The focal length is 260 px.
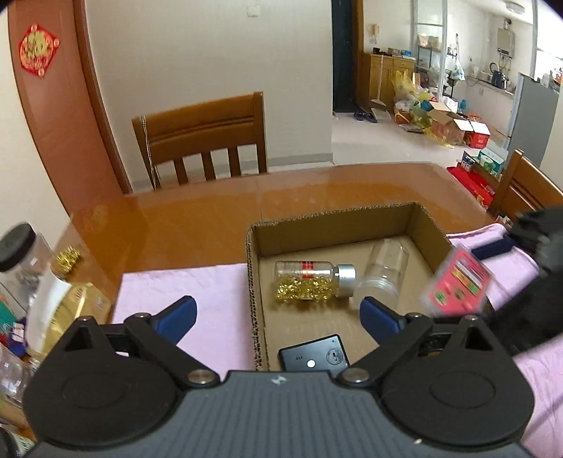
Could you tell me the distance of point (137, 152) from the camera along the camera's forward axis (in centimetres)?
187.2

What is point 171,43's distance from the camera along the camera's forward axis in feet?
4.399

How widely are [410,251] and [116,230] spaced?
532 millimetres

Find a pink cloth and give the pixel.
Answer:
(183, 292)

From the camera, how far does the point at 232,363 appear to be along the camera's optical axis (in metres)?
0.268

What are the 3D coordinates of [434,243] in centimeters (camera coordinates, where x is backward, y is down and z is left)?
(-31.5, 0.9, -21.4)

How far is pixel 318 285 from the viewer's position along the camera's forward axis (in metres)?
0.293

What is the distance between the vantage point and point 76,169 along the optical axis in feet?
4.287

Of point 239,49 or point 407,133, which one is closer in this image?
point 239,49

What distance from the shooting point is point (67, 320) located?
0.240 m

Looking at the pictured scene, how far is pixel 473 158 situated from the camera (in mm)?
1392

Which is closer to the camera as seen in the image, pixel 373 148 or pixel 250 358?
pixel 250 358

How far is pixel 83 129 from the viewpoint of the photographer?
1365 mm

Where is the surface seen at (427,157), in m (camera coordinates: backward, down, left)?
(-2.240, -0.801, -1.503)

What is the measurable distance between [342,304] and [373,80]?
12.150 feet

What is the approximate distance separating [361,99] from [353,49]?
2.708 ft

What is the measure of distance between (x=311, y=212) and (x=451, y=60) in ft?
14.373

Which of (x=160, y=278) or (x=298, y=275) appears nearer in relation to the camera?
(x=298, y=275)
